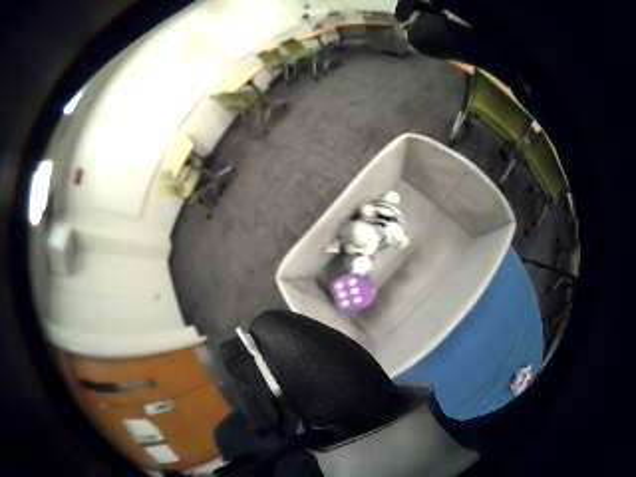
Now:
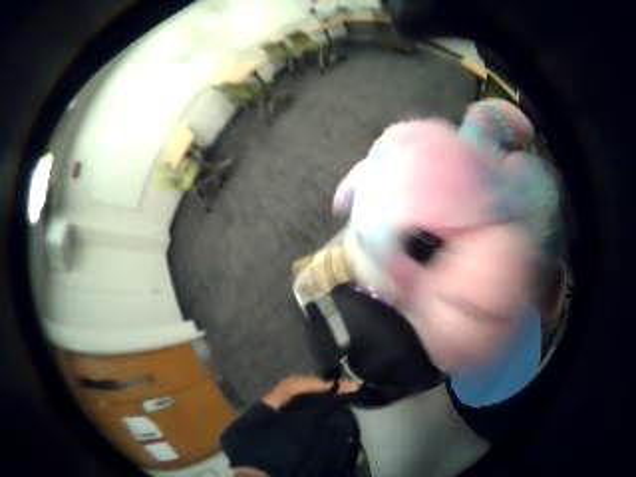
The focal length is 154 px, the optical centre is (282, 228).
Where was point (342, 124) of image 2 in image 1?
[337, 129]
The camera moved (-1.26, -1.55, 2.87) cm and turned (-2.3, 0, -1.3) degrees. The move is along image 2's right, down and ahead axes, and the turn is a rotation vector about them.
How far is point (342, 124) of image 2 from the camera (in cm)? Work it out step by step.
Match in image 1: (337, 129)
Lens distortion: too large to triangulate
Estimated depth ≈ 129.4 cm
